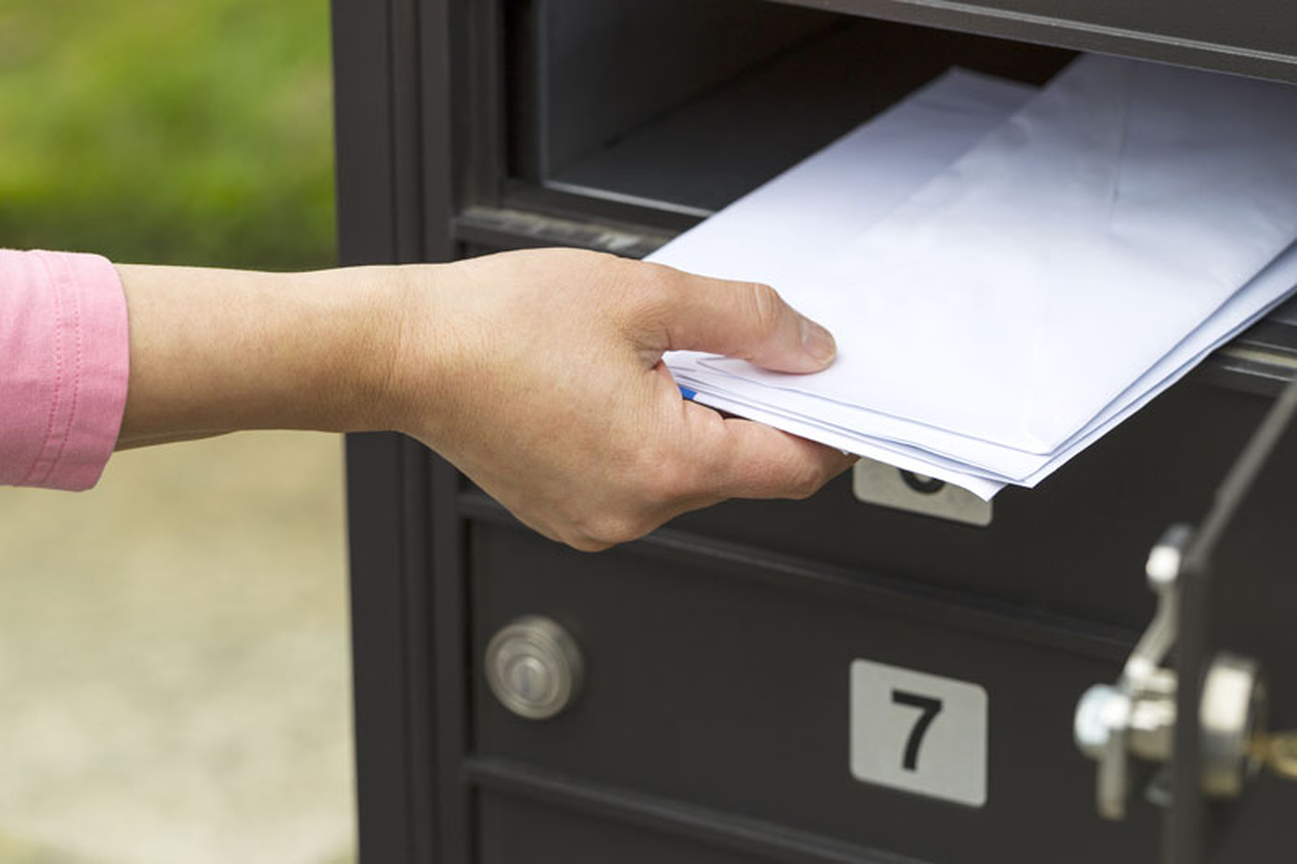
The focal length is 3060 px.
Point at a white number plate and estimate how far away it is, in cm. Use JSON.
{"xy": [918, 733], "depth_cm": 84.3}
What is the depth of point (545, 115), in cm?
85.4
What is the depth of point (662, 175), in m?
0.875
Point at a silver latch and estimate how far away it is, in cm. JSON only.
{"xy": [1155, 701], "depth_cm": 57.4}
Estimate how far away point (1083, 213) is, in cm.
81.4
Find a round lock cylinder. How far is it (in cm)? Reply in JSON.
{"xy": [1231, 723], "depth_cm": 55.9}
